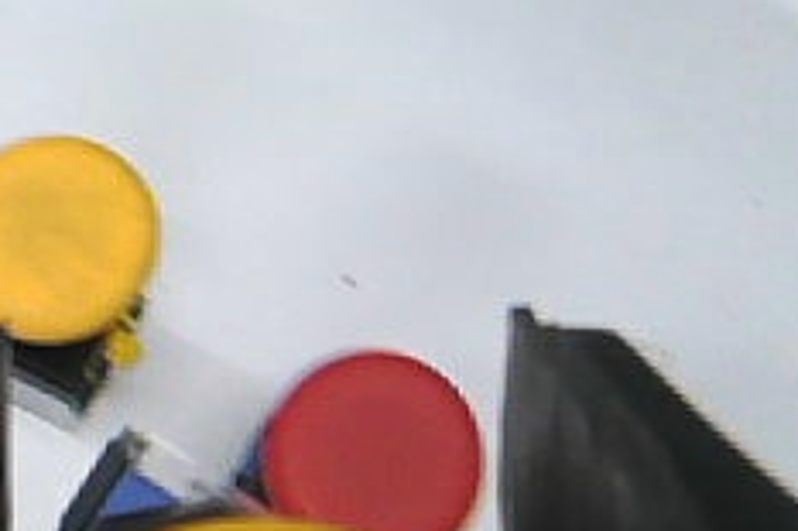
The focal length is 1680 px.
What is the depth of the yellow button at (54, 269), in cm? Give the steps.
Real span ≈ 3.6 cm
Edge pixels: (54, 138), (54, 344)
Apparent span = 344 - 138 = 206 px
Distance = focal length * real span / apparent span = 1680 * 3.6 / 206 = 29.4 cm
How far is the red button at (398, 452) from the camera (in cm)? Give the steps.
Real span ≈ 3.5 cm
Edge pixels: (278, 411), (476, 479)
Apparent span = sqrt((476 - 278)^2 + (479 - 411)^2) = 209 px
Distance = focal length * real span / apparent span = 1680 * 3.5 / 209 = 28.1 cm
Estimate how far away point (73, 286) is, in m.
0.287
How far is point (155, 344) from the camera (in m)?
0.362
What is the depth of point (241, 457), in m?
0.353
